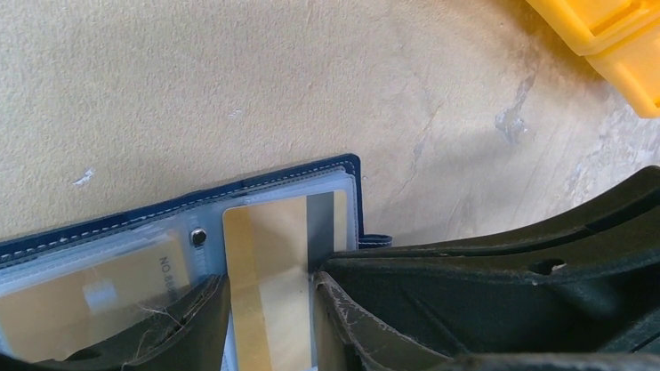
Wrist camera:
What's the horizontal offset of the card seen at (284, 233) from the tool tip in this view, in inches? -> right by 0.2 in
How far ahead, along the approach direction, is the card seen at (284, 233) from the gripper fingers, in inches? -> ~0.8 in
